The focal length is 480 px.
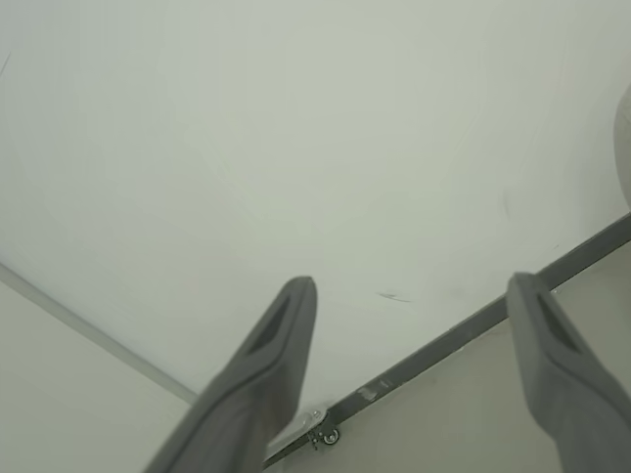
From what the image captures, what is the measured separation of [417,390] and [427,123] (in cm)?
52.6

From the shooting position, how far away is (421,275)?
86.7cm

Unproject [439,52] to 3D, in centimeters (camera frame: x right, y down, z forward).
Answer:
(17.5, -25.5, 70.2)

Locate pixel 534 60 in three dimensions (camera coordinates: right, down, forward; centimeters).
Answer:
(30.7, -24.8, 68.4)

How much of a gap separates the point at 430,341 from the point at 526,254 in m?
0.255

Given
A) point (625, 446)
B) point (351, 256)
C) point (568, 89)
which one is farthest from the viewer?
point (351, 256)

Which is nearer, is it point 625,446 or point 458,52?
point 625,446

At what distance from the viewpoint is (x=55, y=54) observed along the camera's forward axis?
31.58 inches

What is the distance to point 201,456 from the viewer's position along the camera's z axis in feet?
0.239

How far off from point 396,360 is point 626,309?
1.465ft

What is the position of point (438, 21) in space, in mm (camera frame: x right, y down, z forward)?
(169, -288, 685)

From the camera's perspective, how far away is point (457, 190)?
78.6 centimetres

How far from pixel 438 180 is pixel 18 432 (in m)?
0.804

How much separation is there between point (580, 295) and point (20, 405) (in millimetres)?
980

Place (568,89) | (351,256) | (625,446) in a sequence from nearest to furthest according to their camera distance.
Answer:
(625,446)
(568,89)
(351,256)

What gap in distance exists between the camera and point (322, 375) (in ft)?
3.321

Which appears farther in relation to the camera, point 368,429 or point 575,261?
point 368,429

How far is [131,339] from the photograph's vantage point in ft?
3.437

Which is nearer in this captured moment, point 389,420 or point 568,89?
point 568,89

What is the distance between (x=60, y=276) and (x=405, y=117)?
2.343 feet

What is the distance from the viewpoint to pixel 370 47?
717mm

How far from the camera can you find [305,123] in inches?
30.80

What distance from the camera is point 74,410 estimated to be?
0.911m
